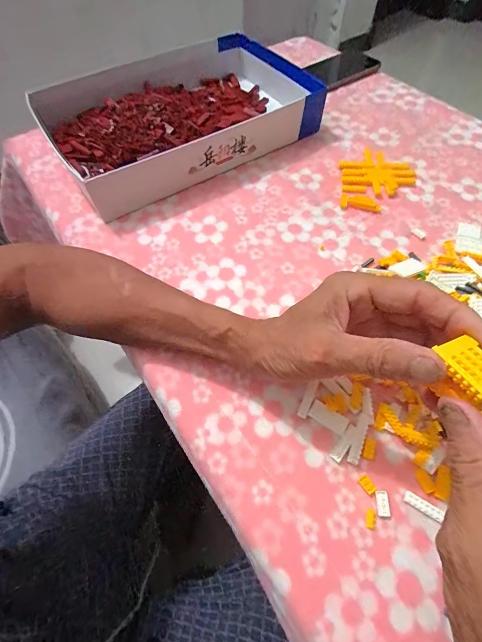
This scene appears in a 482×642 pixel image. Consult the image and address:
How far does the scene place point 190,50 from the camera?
494 millimetres

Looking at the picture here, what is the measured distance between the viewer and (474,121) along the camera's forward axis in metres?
0.484

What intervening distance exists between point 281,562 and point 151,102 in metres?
0.544

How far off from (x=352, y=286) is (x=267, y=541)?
0.619 ft

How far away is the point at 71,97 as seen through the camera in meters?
0.463

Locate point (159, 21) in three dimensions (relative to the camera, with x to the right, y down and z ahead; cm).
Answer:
(-10.6, -39.0, 40.4)

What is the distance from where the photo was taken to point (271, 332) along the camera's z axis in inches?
8.47

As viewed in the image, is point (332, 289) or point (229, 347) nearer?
point (332, 289)

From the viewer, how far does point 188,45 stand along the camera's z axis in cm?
48.1

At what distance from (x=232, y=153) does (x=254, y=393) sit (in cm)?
31.6

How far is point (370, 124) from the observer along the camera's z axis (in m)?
0.485

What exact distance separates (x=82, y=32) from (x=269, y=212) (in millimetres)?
278

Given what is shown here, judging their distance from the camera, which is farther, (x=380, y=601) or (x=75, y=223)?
(x=75, y=223)

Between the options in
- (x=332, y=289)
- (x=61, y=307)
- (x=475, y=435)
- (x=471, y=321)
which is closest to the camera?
(x=475, y=435)

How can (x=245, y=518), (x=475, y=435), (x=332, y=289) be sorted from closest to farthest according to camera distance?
(x=475, y=435)
(x=332, y=289)
(x=245, y=518)

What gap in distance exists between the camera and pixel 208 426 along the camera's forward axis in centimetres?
26.0

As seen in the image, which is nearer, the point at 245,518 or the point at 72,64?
the point at 245,518

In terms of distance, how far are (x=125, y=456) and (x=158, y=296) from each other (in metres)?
0.319

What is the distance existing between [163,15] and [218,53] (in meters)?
0.164

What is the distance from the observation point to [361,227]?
1.241 ft

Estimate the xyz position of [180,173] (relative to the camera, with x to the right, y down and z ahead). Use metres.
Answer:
(-0.075, -0.182, 0.383)

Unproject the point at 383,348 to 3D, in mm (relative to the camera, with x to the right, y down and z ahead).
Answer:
(79, 15, 172)

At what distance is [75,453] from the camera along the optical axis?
463mm
